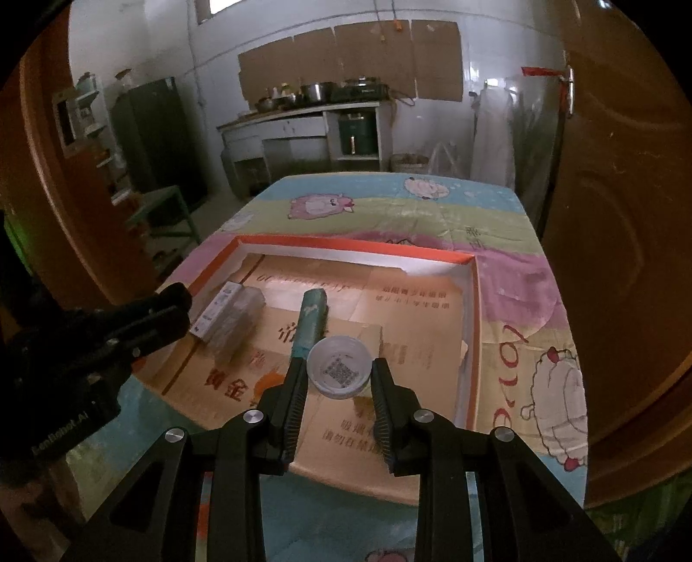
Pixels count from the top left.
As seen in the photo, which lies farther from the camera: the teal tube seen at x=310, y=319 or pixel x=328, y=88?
pixel x=328, y=88

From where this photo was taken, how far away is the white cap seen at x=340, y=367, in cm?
12.0 cm

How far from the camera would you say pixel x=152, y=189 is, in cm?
189.0 cm

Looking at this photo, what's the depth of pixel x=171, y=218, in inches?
79.3 in

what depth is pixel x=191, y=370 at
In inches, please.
9.0 in

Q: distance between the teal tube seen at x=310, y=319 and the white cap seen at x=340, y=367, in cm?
11.8 cm

